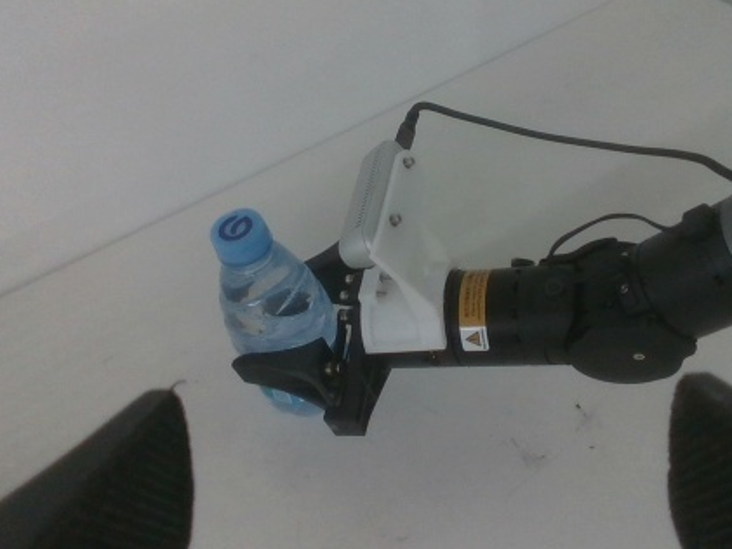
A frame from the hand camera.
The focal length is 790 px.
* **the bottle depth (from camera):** 446 mm
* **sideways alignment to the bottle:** 82 mm left
